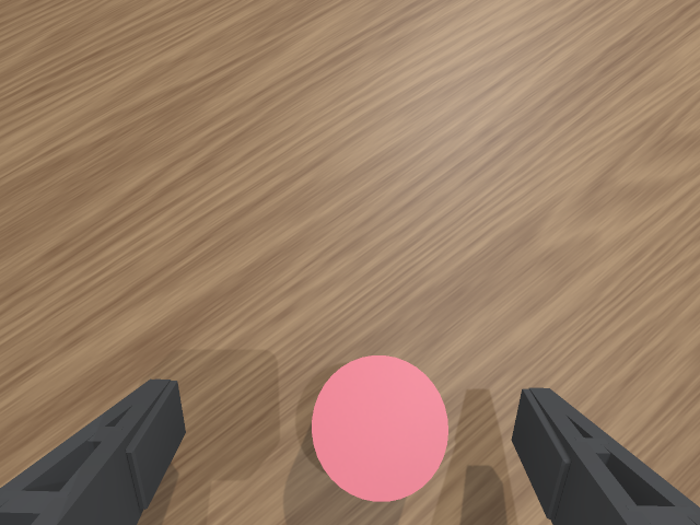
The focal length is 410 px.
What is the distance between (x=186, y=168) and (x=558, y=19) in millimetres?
138

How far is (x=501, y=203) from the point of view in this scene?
12.6 centimetres

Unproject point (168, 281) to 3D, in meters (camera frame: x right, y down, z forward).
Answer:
(-0.052, 0.005, 0.118)

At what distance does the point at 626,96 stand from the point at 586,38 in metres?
0.03

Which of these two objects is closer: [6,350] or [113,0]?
[6,350]

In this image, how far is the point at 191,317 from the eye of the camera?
115mm

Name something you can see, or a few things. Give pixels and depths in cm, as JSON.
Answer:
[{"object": "cap", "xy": [380, 428], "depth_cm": 8.6}]

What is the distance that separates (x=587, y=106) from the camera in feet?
0.45

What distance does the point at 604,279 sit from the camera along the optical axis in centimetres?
12.0

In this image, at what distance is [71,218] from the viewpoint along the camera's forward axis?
0.12 meters

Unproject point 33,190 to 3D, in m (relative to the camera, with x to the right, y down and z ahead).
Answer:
(-0.096, -0.022, 0.126)

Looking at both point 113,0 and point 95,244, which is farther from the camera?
point 113,0

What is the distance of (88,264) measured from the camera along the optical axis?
12.0 centimetres

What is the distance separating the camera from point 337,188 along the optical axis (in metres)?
0.13

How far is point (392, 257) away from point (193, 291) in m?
0.06

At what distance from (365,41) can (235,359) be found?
11.3 centimetres

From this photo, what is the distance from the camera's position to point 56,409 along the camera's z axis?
0.355 feet

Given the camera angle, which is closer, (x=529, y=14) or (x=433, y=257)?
(x=433, y=257)
